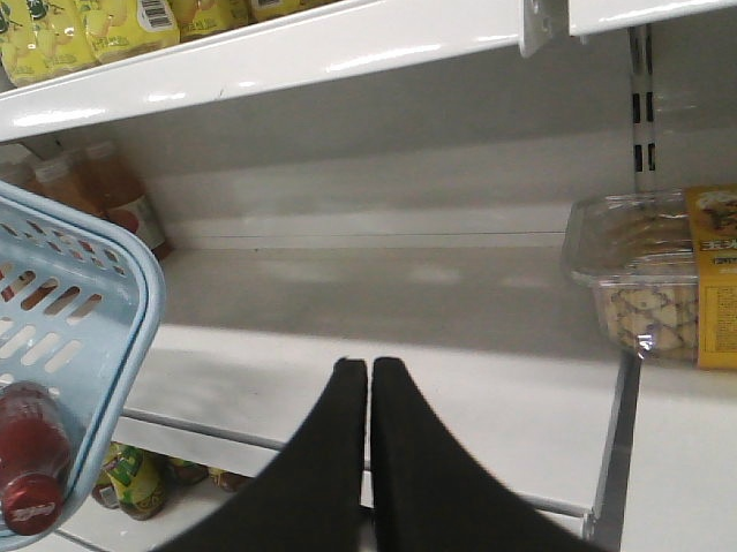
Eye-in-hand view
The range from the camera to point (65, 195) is 817 mm.
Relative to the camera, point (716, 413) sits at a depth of 387 mm.
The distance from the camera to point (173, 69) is 311 mm.
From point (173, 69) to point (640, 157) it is 447 mm.
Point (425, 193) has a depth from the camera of 696 mm.
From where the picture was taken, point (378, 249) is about 771 mm away.
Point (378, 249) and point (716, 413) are 459 mm apart.
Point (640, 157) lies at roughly 559 mm from the camera.
